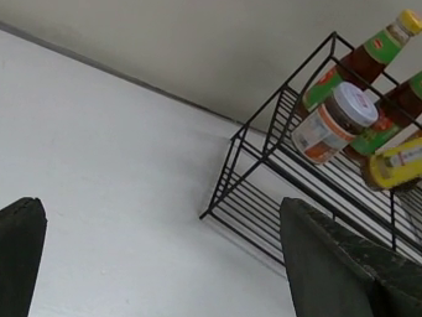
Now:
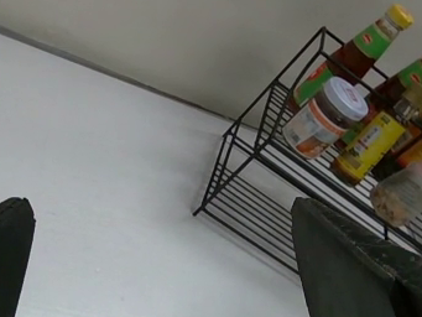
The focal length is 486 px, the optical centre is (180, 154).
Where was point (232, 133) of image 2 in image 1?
[240, 136]
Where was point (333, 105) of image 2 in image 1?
[343, 111]
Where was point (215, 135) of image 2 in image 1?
[223, 139]
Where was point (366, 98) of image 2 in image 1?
[376, 104]
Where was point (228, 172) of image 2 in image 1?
[235, 176]
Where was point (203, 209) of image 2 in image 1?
[210, 213]
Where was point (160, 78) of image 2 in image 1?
[169, 80]
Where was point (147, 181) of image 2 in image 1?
[154, 183]
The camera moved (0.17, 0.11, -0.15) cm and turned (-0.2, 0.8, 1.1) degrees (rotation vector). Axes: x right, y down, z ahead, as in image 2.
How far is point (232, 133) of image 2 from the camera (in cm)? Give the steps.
Match in image 1: (240, 136)
Lens distortion: small
Without the rotation = (240, 136) rotated by (0.2, -0.8, -1.1) degrees = (233, 133)
Disparity in x = 233 - 232 = 1 px, too small to triangulate
Depth by eye ≈ 81.6 cm
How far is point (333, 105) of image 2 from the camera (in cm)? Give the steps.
Match in image 1: (343, 111)
Lens distortion: small
Without the rotation = (343, 111) rotated by (0.2, -0.8, -1.1) degrees = (335, 106)
Disparity in x = 335 - 333 = 2 px, too small to triangulate
Depth by eye ≈ 56.4 cm
